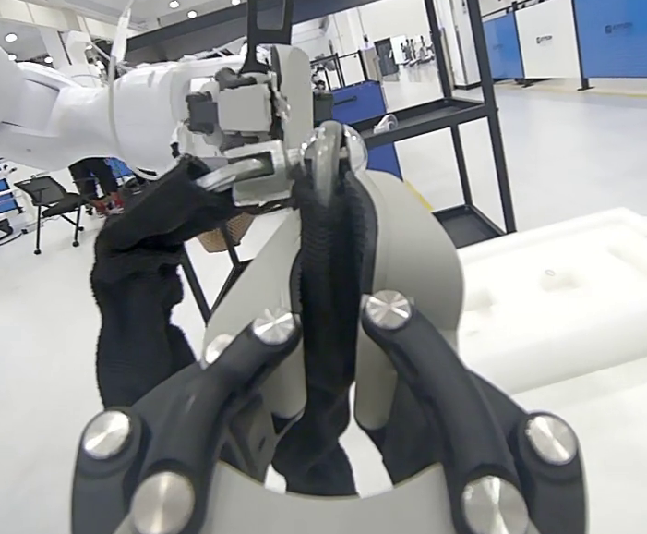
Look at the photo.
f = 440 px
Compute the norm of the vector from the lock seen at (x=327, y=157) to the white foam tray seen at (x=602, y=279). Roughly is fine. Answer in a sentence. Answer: It comes to 0.43 metres.
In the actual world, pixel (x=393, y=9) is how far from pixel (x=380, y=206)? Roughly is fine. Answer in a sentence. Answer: They're about 5.61 metres apart.
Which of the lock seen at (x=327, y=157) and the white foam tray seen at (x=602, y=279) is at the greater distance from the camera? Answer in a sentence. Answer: The white foam tray is farther.
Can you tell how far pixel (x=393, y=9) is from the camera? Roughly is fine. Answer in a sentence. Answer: Its depth is about 4.79 metres.
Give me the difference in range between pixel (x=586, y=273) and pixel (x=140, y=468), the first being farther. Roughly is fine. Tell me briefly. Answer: Roughly 0.39 metres.
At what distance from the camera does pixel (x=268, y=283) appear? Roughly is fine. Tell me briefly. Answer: Depth: 0.10 metres.
